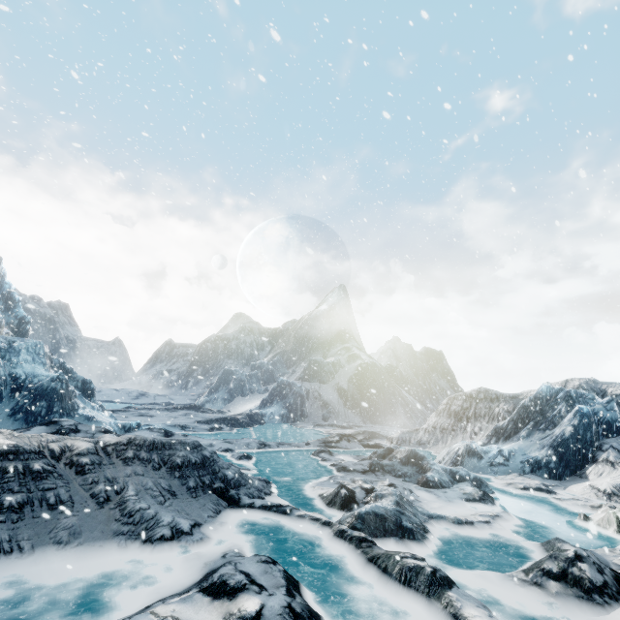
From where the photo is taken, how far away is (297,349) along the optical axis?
68.8 meters

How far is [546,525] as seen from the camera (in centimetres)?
957

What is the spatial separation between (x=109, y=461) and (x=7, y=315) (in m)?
35.5

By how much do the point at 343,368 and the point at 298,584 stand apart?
170 feet

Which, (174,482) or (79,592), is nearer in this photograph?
(79,592)

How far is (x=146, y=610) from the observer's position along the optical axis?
3875 mm

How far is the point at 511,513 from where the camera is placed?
9719mm

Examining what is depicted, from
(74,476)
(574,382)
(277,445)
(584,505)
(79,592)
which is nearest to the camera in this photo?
(79,592)

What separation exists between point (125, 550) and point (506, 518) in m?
9.89

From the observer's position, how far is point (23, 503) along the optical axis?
6.09 m

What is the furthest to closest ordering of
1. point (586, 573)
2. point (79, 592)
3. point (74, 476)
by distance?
point (74, 476), point (586, 573), point (79, 592)

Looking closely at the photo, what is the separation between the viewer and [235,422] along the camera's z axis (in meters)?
30.3

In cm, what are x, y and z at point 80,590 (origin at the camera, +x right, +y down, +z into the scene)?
(-353, 432, 477)

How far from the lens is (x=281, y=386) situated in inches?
1818

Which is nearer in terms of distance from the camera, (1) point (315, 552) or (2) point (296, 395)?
(1) point (315, 552)

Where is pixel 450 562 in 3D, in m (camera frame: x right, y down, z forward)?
(3.06, 5.47, 6.72)

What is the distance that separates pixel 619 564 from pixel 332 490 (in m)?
6.69

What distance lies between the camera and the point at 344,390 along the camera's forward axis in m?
48.8

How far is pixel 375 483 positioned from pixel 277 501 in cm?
391

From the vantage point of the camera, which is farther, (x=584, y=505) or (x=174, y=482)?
(x=584, y=505)

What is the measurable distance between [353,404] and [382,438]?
61.9 feet

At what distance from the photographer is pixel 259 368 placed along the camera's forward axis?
2445 inches

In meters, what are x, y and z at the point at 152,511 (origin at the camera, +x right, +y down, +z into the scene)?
(-3.37, 4.32, 6.63)
